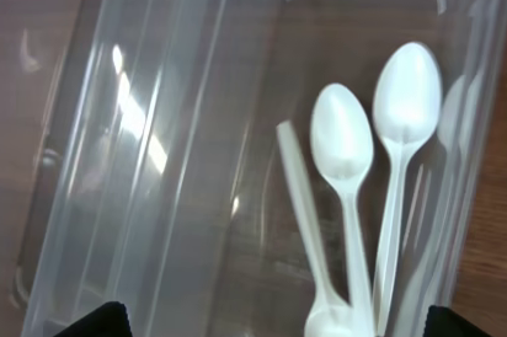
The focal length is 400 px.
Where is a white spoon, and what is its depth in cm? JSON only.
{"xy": [406, 106], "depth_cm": 22.8}
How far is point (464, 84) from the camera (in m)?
0.236
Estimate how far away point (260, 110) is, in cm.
26.6
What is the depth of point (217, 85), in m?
0.276
